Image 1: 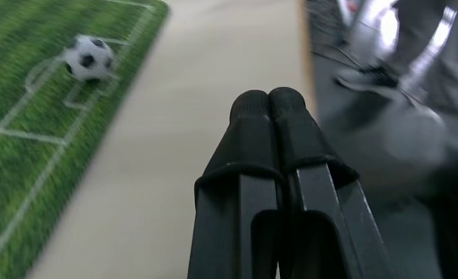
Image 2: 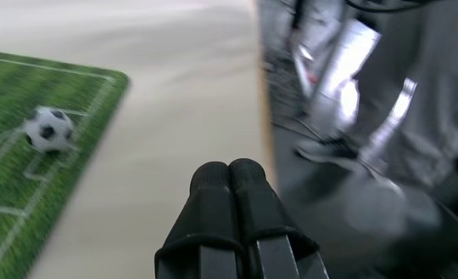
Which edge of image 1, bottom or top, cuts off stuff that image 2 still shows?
top
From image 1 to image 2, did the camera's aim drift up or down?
up
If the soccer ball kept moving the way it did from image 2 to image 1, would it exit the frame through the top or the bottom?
the top
